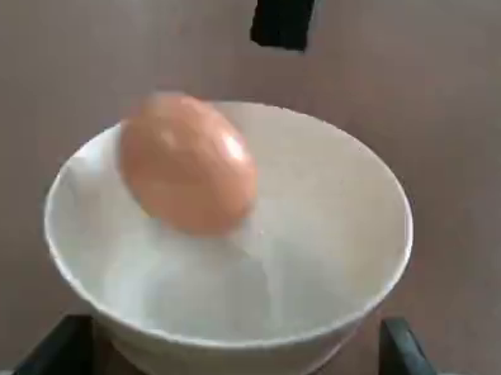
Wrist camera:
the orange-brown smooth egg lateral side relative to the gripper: left
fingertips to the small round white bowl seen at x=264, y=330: 1.6 cm
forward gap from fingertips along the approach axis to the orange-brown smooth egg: 1.9 cm
